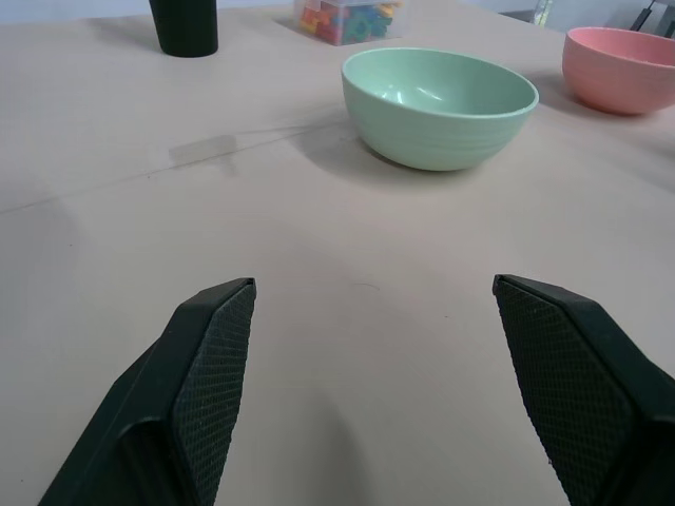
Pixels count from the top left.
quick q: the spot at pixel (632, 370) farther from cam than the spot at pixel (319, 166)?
Nope.
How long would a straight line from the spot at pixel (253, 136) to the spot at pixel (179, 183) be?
3.3 inches.
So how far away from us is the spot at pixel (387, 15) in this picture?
22.2 inches.
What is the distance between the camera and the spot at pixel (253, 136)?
13.4 inches.
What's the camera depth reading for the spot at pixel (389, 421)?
6.1 inches.
